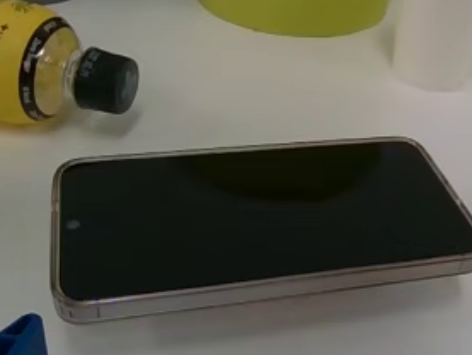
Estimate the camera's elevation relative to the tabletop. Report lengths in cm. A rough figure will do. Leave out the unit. 21
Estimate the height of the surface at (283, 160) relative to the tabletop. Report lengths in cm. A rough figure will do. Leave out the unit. 4
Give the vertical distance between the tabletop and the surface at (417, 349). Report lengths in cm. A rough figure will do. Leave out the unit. 0
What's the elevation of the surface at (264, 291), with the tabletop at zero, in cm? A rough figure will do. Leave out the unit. 3
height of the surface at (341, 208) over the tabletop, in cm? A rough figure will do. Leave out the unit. 4
